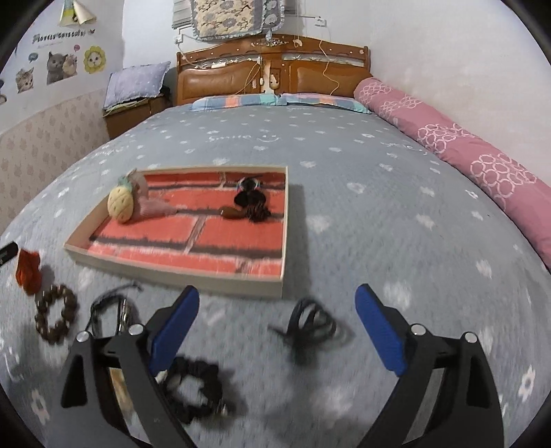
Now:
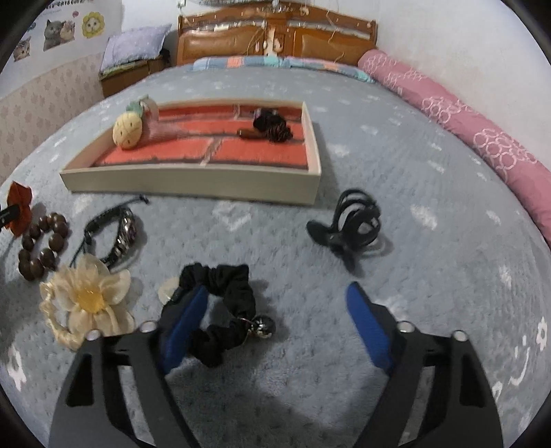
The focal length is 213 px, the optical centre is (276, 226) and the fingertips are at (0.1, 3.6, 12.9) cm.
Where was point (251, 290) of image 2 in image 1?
[218, 381]
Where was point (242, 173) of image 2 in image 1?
[216, 280]
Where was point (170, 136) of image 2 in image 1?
[158, 213]
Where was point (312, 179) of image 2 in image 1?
[275, 283]
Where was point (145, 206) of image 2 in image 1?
[139, 293]
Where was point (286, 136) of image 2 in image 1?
[264, 216]
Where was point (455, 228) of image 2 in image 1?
[433, 301]
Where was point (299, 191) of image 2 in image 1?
[266, 291]
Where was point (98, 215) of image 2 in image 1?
[100, 298]
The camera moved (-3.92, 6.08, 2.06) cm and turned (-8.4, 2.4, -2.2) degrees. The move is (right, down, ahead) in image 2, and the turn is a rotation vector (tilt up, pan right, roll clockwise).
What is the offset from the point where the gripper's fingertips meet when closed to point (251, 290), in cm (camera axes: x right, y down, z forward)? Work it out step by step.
Same point in image 1: (218, 381)
Lens distortion: too large to triangulate
Depth ≈ 12.0 cm
Right of the camera = (x - centre x) × depth / focal length = (251 - 276) × 12.0 / 213 = -1.4 cm
Down from the camera = (y - centre y) × depth / focal length = (290 - 226) × 12.0 / 213 = 3.6 cm
Offset = (right, down, depth) - fingertips = (-1.4, 3.6, 12.0) - (0.1, 3.6, 12.9) = (-1.5, 0.0, -0.9) cm
Between the fingers? yes
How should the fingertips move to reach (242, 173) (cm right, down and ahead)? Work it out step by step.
Same point in image 1: (216, 280)
Lens distortion: small
Corrected for the turn = (216, 280) rotated by (8.4, -2.4, 2.2) degrees = (206, 246)
Parallax in y = 246 - 173 = 73 px
Pixels from centre = 246 - 226 = 20 px
Depth = (focal length × move down - pixels from centre × move ahead) / parallax = (213 × 6.08 - 20 × 2.06) / 73 = (1295.04 - 41.2) / 73 = 1253.84 / 73 = 17.2 cm
Right of the camera ≈ -2.9 cm
Down from the camera ≈ -4.4 cm
Offset = (right, down, depth) - fingertips = (-2.9, -4.4, 17.2) - (0.1, 3.6, 12.9) = (-3.0, -8.0, 4.3) cm
Between the fingers? no
